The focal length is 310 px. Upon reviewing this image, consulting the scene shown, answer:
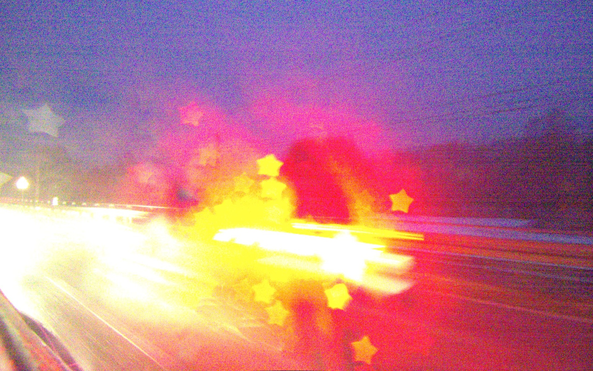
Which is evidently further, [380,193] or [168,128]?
[168,128]

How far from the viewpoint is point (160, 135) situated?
118 inches

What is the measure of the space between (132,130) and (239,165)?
45.7 inches

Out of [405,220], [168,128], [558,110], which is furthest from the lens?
[558,110]

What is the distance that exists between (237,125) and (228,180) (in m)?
0.87

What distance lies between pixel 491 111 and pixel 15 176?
4090 centimetres

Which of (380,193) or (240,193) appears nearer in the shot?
(380,193)

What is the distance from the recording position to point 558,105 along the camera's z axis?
3699cm

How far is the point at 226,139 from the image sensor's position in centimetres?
290

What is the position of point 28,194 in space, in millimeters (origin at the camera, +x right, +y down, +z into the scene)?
(-27559, 1059, 32225)

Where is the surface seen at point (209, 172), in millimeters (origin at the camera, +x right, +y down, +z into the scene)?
(-890, -128, 3344)

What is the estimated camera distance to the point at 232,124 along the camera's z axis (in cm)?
279

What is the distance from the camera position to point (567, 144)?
3530cm

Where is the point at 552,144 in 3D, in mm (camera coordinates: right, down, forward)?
(31588, -4692, 37336)

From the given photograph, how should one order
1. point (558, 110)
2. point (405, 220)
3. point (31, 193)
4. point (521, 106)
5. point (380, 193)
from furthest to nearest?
point (558, 110) > point (31, 193) > point (521, 106) > point (380, 193) > point (405, 220)

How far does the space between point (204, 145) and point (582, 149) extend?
47.3 metres

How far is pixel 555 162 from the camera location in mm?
37102

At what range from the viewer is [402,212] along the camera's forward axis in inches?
87.0

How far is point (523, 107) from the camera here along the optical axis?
6.52 metres

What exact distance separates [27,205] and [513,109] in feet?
128

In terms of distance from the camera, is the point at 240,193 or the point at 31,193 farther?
the point at 31,193

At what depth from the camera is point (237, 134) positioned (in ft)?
9.27

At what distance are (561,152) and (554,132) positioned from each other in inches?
104
